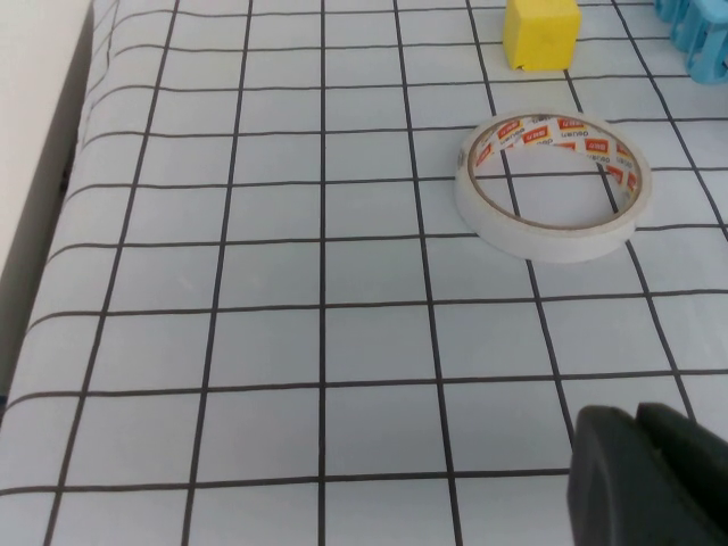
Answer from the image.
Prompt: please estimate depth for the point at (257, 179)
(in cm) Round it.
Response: 38 centimetres

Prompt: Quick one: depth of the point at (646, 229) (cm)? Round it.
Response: 35 centimetres

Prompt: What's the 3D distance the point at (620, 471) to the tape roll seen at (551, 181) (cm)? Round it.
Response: 30 centimetres

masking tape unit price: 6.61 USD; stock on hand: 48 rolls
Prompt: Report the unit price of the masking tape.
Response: The masking tape's unit price is 6.61 USD.

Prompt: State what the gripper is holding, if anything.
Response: The gripper does not appear to be holding anything.

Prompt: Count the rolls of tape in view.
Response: There is one roll of tape.

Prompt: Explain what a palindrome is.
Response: A palindrome is a word or phrase that reads the same forwards and backwards.

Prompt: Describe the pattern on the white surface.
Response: A grid of black lines

